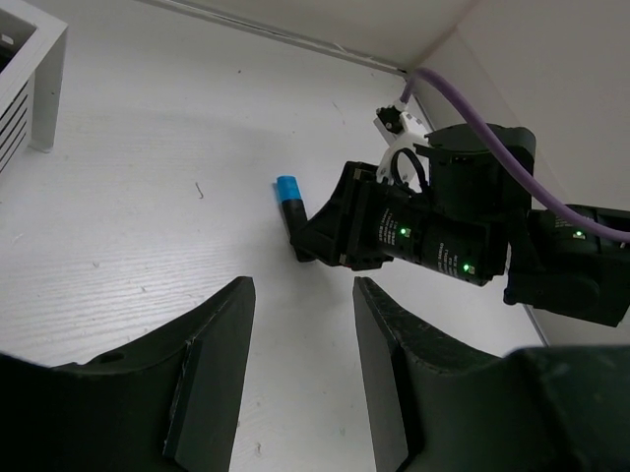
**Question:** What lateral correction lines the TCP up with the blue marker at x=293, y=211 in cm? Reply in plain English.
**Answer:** That's 2.0 centimetres left.

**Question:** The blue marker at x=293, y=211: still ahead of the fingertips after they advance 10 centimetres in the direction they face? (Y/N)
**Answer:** Y

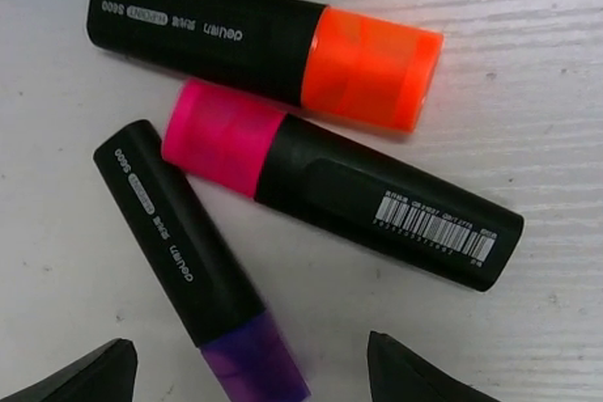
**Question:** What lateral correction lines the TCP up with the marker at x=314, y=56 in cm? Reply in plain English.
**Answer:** That's 1.8 centimetres right.

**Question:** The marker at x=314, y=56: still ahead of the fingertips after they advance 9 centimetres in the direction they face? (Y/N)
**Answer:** N

